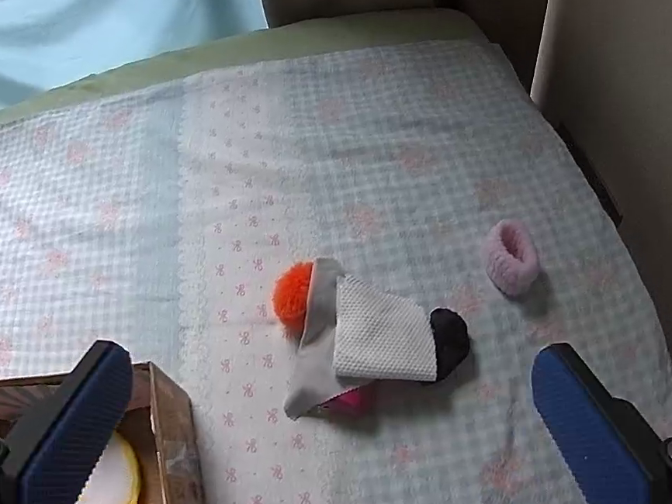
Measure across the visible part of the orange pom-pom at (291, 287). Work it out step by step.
Actual span: about 7.0 cm
Edge pixels: (285, 329), (295, 263)
Span in pixels = sqrt((295 - 285)^2 + (329 - 263)^2) = 67 px
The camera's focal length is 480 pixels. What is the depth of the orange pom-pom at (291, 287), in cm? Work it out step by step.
Distance = focal length * actual span / span in pixels = 480 * 7.0 / 67 = 50.1 cm
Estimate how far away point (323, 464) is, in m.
0.421
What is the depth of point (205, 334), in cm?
52.4
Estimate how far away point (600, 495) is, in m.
0.072
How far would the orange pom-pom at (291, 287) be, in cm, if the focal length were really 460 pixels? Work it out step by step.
Distance = focal length * actual span / span in pixels = 460 * 7.0 / 67 = 48.1 cm
